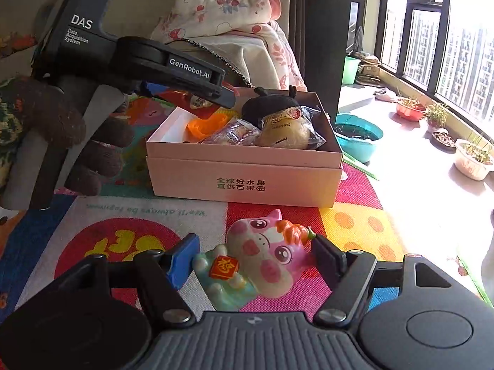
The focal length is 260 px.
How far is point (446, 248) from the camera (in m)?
0.262
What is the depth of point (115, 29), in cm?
95.8
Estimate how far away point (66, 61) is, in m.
0.106
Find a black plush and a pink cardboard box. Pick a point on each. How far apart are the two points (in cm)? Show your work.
Black plush: at (257, 107), depth: about 36.3 cm
Pink cardboard box: at (196, 171), depth: about 26.3 cm
Offset in the image plane: about 11.1 cm
Depth offset = 36.3 - 26.3 = 10.0 cm
Total distance = sqrt(offset in the image plane^2 + depth offset^2) = sqrt(11.1^2 + 10.0^2) = 14.9 cm
